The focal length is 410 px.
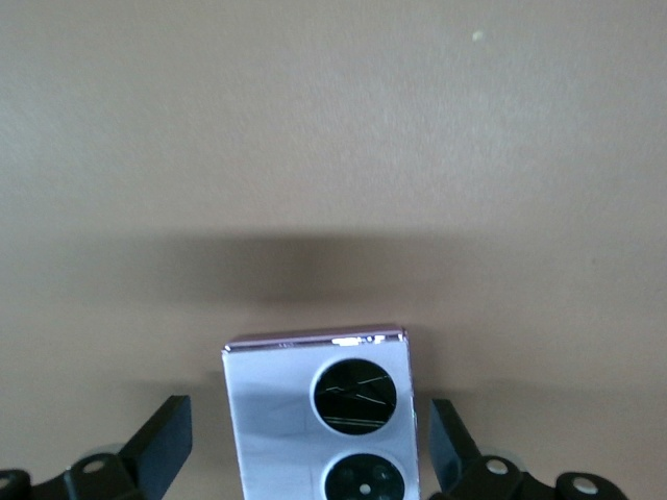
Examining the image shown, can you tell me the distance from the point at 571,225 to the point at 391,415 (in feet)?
0.33

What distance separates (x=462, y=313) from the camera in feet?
0.54

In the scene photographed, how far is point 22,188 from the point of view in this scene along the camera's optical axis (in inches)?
6.54

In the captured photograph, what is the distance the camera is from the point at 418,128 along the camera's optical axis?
154 mm

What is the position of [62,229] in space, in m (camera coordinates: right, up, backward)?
(-0.115, 0.010, -0.168)

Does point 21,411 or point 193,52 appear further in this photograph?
point 21,411

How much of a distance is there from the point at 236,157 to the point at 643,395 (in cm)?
19.0

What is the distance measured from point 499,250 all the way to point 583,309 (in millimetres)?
41

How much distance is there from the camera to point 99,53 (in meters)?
0.16

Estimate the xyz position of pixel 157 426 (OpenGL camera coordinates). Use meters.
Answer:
(-0.056, -0.054, -0.126)

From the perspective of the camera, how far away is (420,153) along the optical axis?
15.6 cm

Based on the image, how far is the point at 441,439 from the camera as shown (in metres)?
0.13

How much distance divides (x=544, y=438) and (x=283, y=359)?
114 millimetres

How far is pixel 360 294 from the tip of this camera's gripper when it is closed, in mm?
50

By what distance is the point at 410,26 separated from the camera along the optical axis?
0.15 meters

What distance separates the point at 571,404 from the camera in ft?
0.54

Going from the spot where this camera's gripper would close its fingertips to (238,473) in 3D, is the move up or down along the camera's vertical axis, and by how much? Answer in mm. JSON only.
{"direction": "down", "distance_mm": 37}

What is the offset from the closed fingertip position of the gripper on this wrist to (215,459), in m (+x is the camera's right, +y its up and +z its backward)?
(-0.044, -0.030, -0.016)

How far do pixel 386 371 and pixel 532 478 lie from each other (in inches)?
2.37

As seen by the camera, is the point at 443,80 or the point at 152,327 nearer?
the point at 443,80

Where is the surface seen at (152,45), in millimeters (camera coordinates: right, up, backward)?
(-71, 81, -155)

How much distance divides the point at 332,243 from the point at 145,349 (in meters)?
0.09

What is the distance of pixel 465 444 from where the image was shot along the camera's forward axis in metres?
0.12

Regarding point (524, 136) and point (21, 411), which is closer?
point (524, 136)

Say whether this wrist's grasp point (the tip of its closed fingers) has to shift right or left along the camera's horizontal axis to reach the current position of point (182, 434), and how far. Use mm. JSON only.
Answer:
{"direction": "left", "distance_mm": 45}
